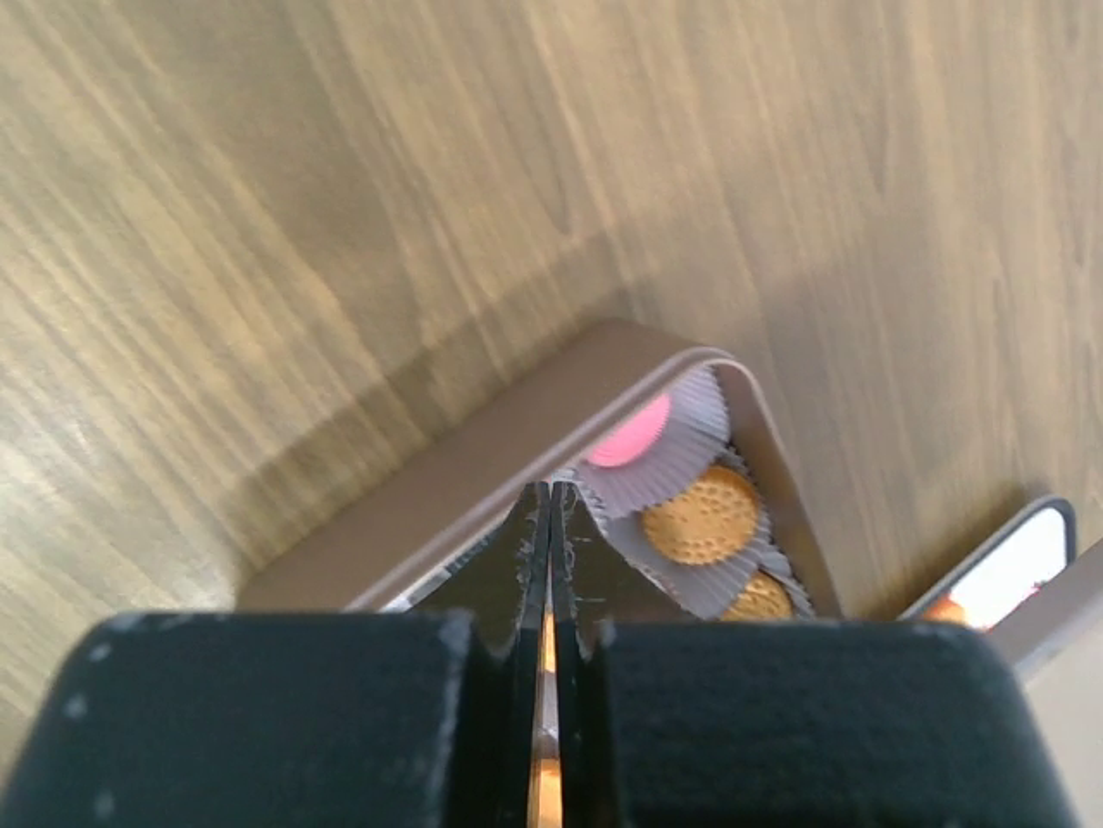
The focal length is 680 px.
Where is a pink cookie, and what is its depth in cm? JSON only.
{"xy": [629, 449], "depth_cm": 24.2}
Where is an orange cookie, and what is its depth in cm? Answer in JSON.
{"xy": [707, 525], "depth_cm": 26.7}
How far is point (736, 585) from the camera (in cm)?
28.3
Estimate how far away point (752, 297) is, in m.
0.28
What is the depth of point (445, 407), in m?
0.23
